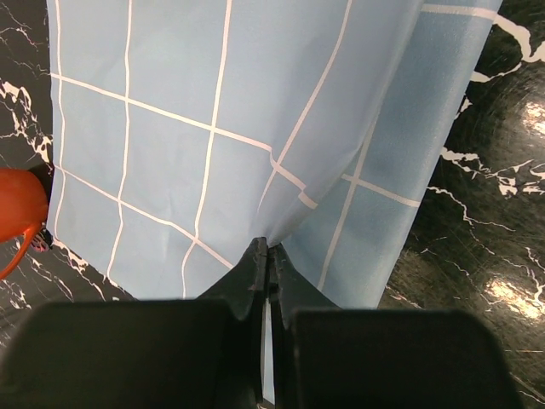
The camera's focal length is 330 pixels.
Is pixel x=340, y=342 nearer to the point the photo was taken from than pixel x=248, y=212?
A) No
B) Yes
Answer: B
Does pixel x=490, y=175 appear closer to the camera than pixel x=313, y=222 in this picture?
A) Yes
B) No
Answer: A
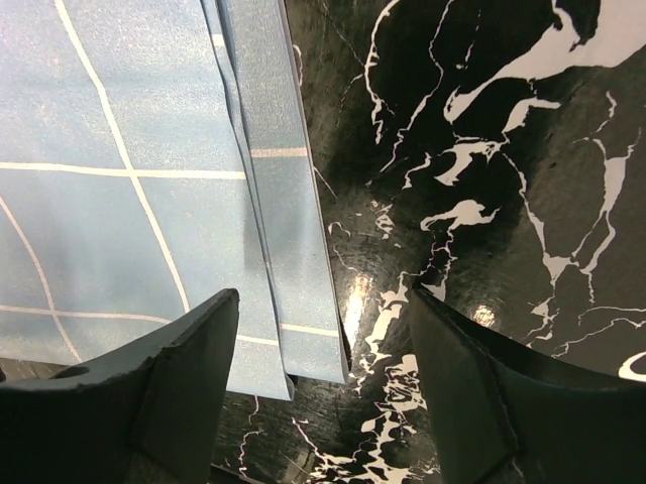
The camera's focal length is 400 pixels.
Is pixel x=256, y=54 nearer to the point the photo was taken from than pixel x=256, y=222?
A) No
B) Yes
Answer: B
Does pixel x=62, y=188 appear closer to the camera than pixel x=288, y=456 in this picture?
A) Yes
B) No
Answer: A
